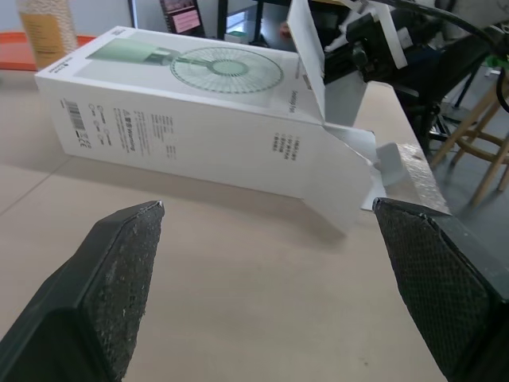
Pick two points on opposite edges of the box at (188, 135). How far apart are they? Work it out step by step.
Physical size: about 24.8 cm
Opposite edges: (68, 154), (324, 115)
Apparent size = sqrt((324 - 68)^2 + (154 - 115)^2) = 259 px
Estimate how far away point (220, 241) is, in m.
0.244
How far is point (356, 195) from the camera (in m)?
0.255
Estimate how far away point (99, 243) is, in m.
0.066
